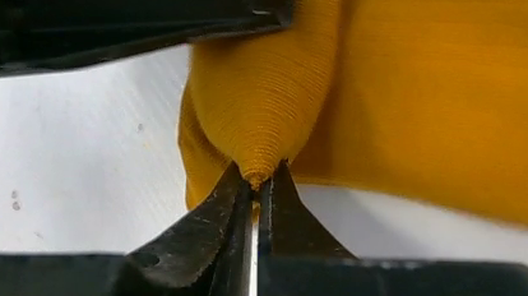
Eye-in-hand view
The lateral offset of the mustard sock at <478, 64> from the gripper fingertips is 2.3 in to the right.
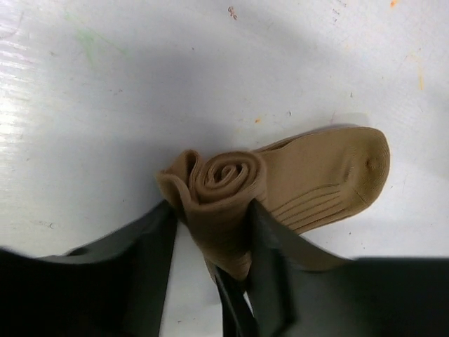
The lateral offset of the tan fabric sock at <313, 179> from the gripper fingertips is 2.6 in to the right.
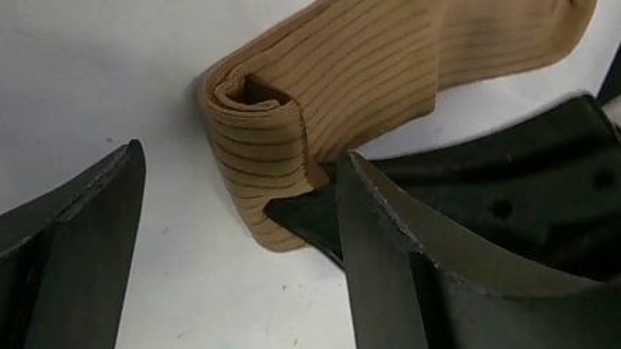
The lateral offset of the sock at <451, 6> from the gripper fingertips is 3.7 in to the right.
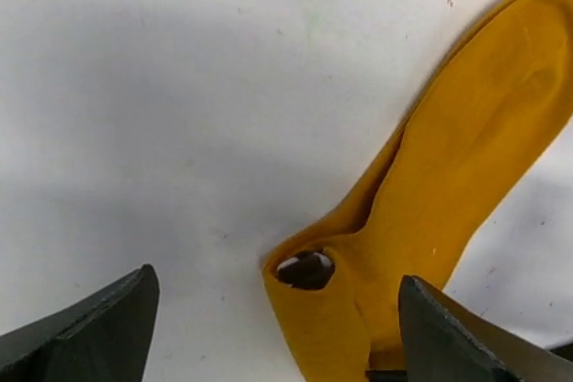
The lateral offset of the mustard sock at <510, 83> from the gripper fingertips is 4.0 in to the right.
